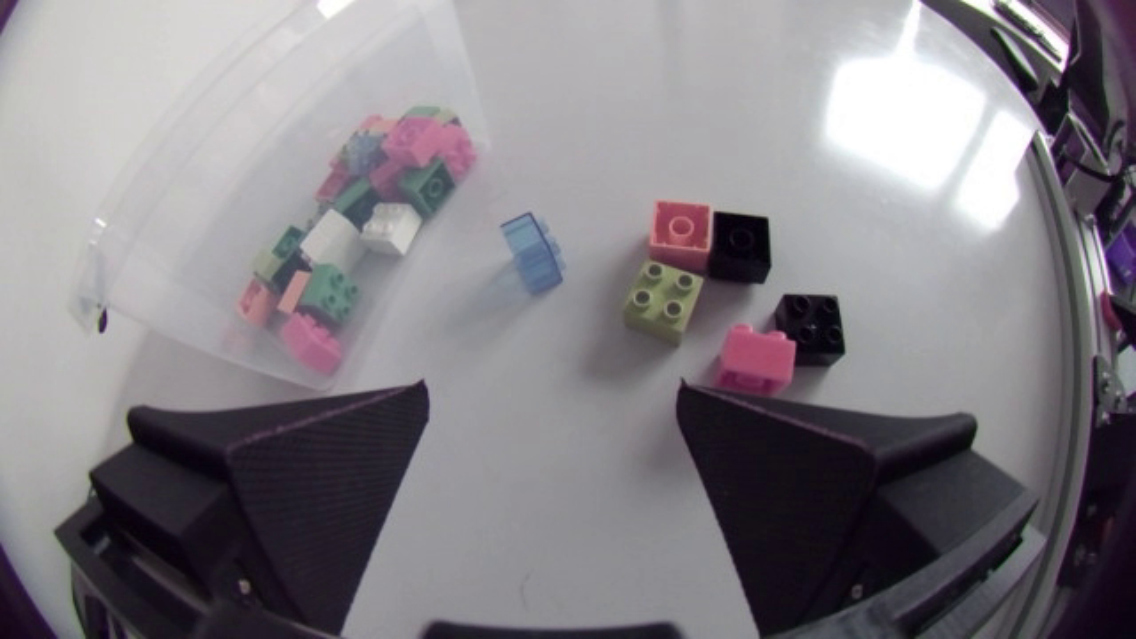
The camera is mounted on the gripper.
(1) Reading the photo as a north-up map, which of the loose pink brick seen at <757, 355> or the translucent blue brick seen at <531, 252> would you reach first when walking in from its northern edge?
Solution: the translucent blue brick
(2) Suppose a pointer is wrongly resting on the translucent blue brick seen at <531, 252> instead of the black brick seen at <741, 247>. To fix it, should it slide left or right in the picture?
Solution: right
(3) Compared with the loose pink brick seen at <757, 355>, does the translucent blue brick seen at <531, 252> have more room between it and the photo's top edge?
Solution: no
